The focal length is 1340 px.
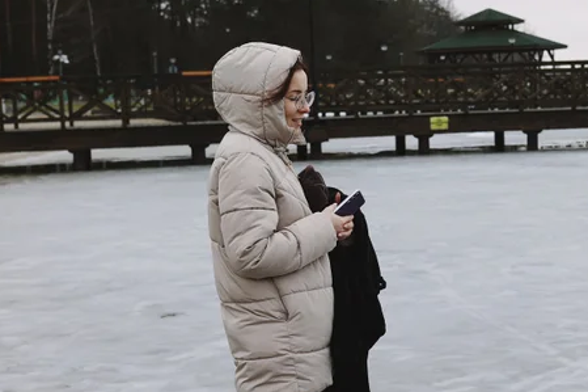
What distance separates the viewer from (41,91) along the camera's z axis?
33817mm

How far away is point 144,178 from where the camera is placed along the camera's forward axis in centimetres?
2709

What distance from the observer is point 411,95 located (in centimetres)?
3458

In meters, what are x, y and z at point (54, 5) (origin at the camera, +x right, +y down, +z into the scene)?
(-10.97, -8.72, 63.98)

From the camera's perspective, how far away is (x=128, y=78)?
110ft

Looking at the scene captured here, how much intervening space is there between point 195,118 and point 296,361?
31029mm

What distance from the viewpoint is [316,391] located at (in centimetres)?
370

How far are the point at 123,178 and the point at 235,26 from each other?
5246cm

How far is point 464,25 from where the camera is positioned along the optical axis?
54491 mm

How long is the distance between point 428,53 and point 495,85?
1938 cm

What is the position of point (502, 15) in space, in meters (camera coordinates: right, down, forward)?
(8.40, -7.31, 53.94)

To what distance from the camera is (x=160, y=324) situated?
30.0 ft

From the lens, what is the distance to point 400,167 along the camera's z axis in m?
28.2

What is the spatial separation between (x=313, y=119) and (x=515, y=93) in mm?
5415

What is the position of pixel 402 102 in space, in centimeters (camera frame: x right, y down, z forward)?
(280, -240, 3453)

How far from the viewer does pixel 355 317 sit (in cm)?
379
